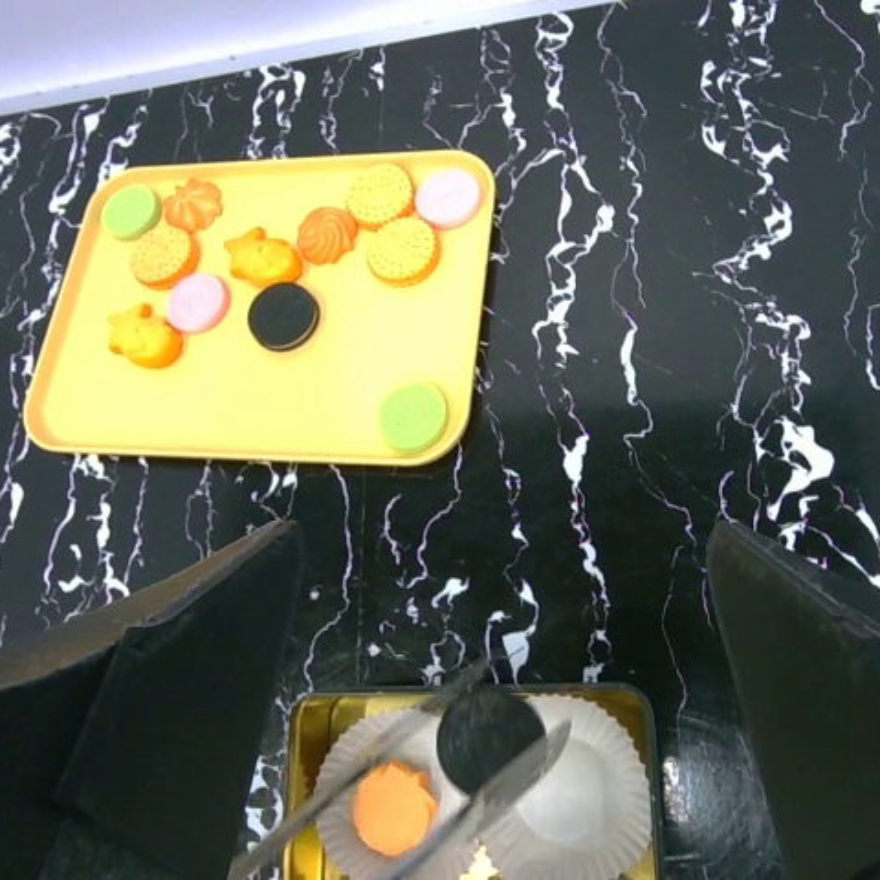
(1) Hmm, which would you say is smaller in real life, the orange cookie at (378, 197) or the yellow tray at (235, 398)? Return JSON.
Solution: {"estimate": "orange cookie"}
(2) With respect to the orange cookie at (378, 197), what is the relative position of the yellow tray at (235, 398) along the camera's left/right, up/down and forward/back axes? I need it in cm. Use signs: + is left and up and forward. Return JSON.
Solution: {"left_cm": 8.9, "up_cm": -13.7, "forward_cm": -2.0}
